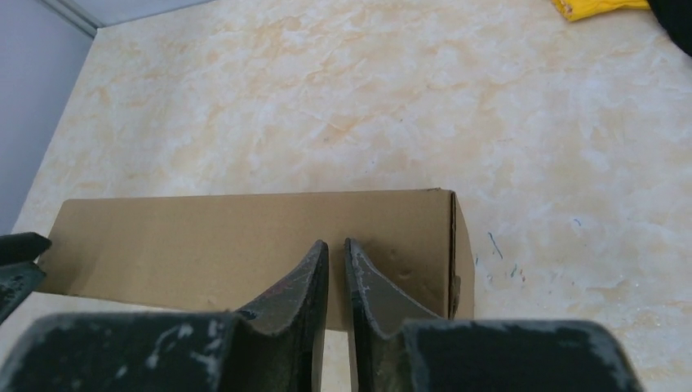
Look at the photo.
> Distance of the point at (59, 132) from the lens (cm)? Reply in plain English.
The camera is 61.6 centimeters from the point at (59, 132).
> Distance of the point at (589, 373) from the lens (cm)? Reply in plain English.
The camera is 3.1 centimeters from the point at (589, 373).
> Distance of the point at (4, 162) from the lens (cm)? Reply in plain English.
The camera is 59.4 centimeters from the point at (4, 162).
